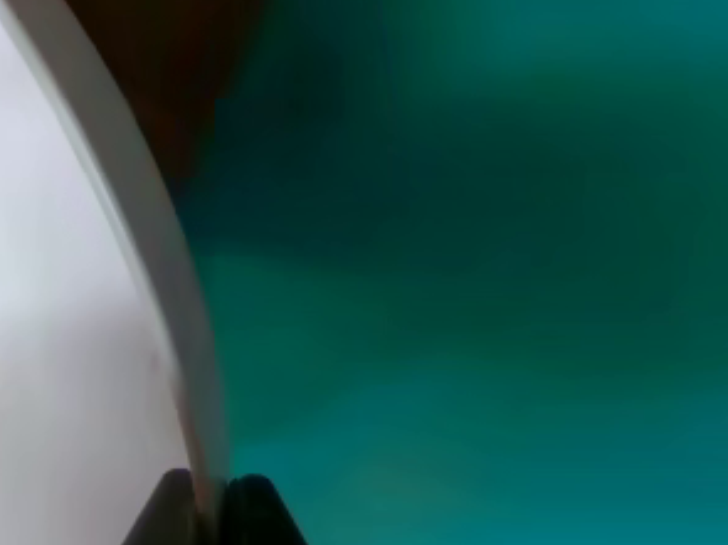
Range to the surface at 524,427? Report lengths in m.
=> 0.22 metres.
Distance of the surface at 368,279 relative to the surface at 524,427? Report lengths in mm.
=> 56 millimetres.
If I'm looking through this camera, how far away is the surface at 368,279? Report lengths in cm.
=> 22 centimetres.
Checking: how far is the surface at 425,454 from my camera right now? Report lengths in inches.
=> 9 inches.
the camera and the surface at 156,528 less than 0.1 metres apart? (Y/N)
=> Y.
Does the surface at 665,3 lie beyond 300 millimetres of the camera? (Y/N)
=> N.
